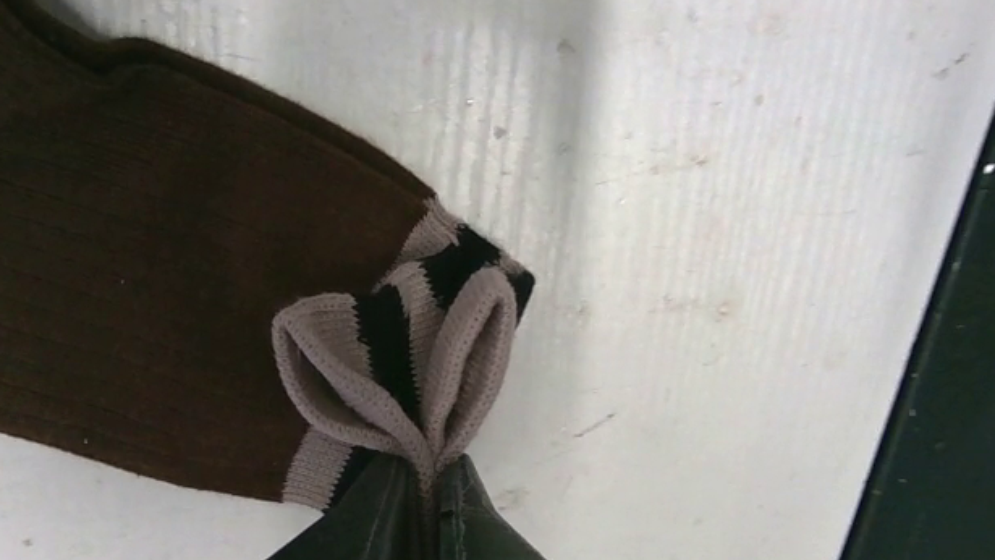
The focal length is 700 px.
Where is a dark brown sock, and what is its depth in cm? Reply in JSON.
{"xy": [63, 209], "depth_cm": 13.0}
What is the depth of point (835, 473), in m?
0.196
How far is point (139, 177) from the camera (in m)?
0.130
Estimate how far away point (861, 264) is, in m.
0.172
